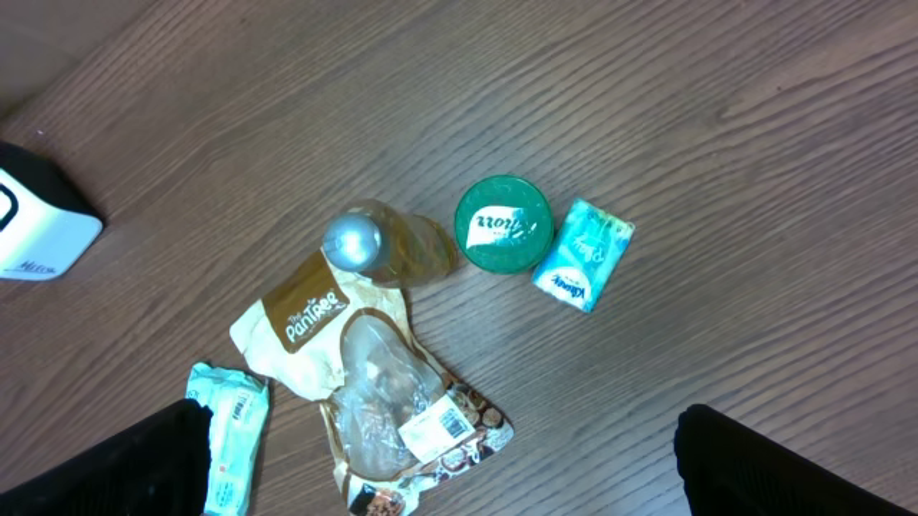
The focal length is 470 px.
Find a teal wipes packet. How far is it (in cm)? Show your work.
Pixel: (571, 274)
Endpoints: (559, 298), (606, 212)
Size in the image = √((606 - 559)² + (298 - 212)²) = 98 px
Real size ≈ 7.3 cm
Depth = focal length × real size / size in the image = 470 × 7.3 / 98 = 35.0 cm
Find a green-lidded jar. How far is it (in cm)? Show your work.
Pixel: (505, 227)
Endpoints: (504, 175), (504, 273)
Size in the image = 273 - 175 = 98 px
Real size ≈ 6.3 cm
Depth = focal length × real size / size in the image = 470 × 6.3 / 98 = 30.2 cm
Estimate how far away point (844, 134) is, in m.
0.343
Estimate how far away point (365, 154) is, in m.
0.411
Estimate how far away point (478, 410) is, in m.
0.375
